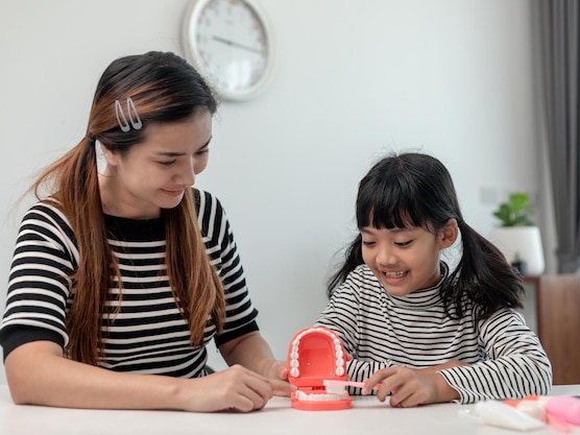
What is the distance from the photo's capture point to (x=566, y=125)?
4.56 m

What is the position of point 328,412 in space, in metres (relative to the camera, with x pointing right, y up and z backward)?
(0.06, -0.30, -1.28)

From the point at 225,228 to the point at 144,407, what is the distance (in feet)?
2.00

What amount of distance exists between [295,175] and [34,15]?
4.20 ft

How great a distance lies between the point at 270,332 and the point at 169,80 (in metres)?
2.10

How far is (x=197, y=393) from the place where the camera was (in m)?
1.27

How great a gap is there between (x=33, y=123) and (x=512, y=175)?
2798mm

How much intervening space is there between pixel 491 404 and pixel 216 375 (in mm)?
434

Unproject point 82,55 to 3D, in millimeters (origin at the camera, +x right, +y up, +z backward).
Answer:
(-742, 579, -2958)

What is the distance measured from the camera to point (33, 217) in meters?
1.54

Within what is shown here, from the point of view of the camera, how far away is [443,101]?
13.9ft

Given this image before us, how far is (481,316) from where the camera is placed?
5.30ft

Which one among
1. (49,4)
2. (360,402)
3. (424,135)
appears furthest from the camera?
(424,135)

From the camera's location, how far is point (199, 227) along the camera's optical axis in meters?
1.74

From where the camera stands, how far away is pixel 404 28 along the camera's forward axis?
13.3 ft

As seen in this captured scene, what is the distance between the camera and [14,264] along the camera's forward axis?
4.89 feet

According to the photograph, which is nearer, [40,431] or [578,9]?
[40,431]

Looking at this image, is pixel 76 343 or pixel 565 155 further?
pixel 565 155

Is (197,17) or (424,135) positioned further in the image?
(424,135)

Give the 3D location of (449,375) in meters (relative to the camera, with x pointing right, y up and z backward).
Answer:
(0.27, -0.27, -1.39)

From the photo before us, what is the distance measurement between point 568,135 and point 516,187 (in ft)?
1.30

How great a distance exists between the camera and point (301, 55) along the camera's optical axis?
3635 mm

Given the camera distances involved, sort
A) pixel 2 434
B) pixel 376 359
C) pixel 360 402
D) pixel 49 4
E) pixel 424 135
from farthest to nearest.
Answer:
pixel 424 135 > pixel 49 4 > pixel 376 359 > pixel 360 402 > pixel 2 434
